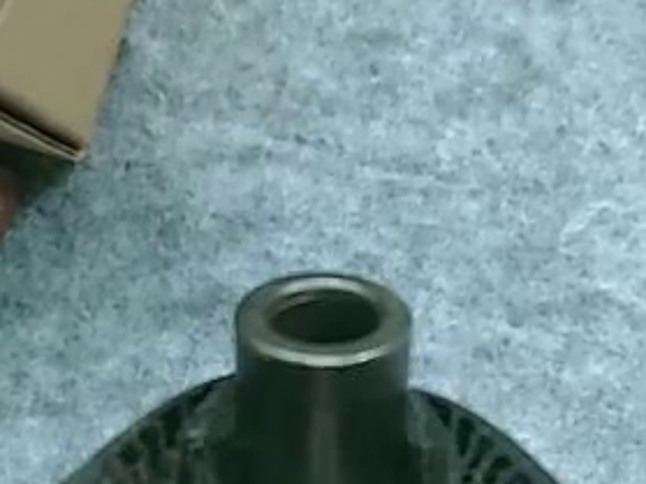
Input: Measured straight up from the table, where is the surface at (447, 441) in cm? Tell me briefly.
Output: It's 5.8 cm up.
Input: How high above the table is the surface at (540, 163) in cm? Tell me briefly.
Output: It's 0.0 cm up.
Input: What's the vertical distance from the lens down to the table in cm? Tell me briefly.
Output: It's 17.4 cm up.
